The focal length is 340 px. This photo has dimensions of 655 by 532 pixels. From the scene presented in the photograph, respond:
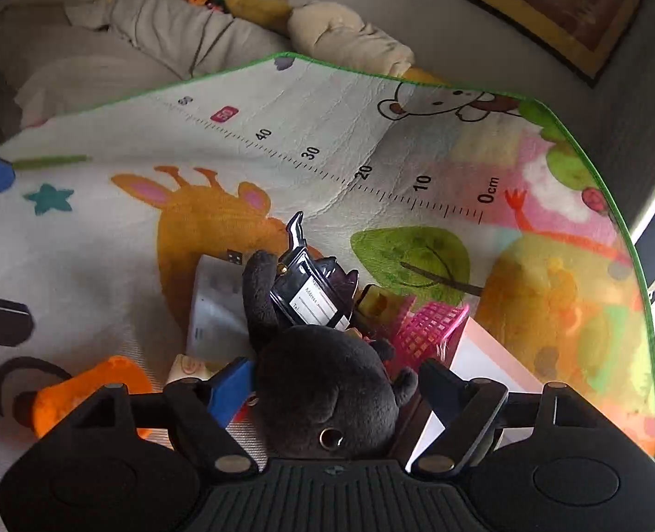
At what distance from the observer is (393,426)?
141 mm

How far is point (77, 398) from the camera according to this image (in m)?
0.113

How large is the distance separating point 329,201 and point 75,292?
381 mm

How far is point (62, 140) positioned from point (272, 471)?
637 millimetres

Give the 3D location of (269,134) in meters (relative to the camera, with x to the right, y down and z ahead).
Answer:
(-0.106, -0.239, 0.589)

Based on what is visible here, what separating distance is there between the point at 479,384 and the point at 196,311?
0.514ft

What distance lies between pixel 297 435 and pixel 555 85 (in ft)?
4.260

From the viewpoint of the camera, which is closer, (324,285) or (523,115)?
(324,285)

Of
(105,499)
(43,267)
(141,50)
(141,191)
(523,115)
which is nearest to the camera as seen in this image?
(105,499)

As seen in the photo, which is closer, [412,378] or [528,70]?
[412,378]

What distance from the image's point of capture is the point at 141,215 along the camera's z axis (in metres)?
0.247

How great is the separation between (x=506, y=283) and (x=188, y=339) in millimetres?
345

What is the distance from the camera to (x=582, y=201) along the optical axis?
35.6 cm

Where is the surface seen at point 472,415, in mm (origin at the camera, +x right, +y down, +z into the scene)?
(35, 36, 72)

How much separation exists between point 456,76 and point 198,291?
115.0cm

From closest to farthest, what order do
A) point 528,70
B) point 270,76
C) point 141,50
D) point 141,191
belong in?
point 141,191, point 270,76, point 528,70, point 141,50

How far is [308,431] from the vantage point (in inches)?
5.21

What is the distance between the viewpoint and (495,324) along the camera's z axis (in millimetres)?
360

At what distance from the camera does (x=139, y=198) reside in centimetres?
25.9

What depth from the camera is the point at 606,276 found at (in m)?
0.314

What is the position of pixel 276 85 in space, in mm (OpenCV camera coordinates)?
(-110, -386, 660)

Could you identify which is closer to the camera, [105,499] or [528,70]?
[105,499]

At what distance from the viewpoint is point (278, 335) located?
0.180 meters
